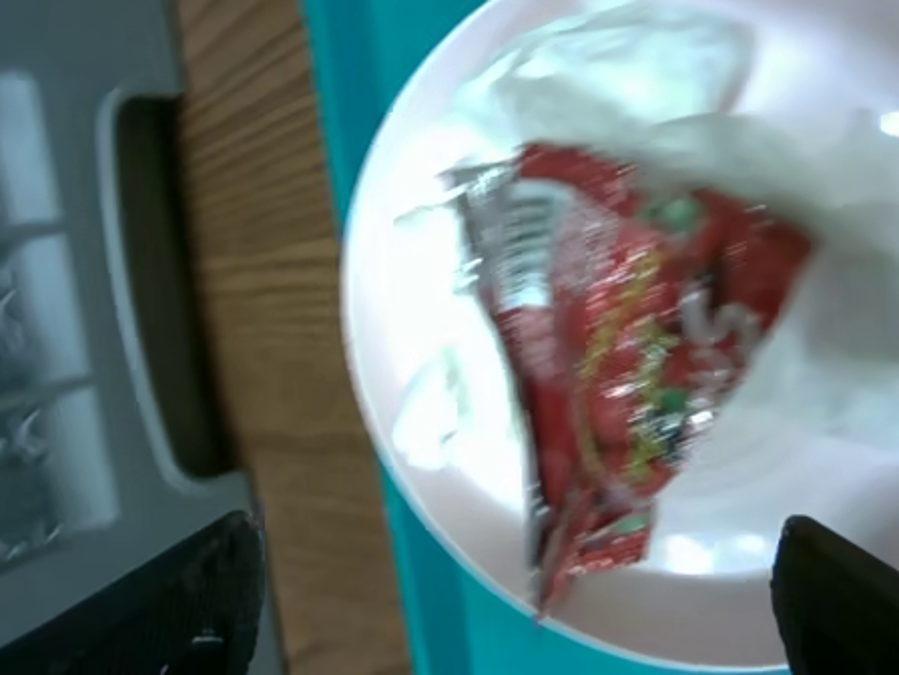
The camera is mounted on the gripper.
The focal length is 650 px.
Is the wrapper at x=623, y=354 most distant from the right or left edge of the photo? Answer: Left
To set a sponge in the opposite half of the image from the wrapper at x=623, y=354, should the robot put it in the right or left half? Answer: Left
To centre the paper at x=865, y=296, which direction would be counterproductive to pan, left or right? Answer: Left
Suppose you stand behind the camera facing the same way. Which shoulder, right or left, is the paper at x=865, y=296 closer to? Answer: Right
